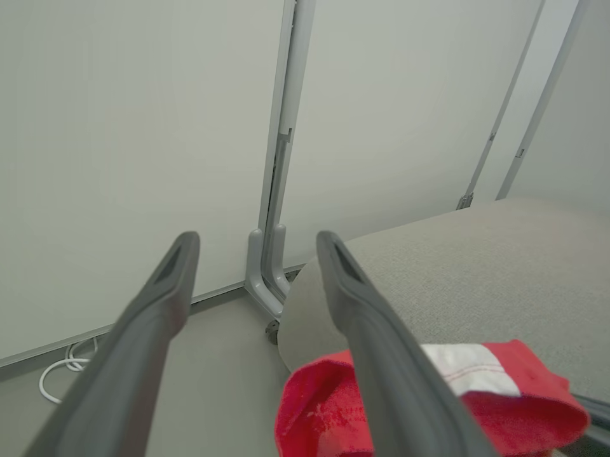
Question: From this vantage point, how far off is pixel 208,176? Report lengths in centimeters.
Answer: 65.5

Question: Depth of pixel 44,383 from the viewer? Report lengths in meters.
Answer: 0.585

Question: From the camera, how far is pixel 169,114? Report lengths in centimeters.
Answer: 54.4

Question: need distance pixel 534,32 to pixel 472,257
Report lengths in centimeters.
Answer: 120.8

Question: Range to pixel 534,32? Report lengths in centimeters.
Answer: 124.8

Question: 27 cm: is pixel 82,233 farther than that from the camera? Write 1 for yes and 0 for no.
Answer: 1

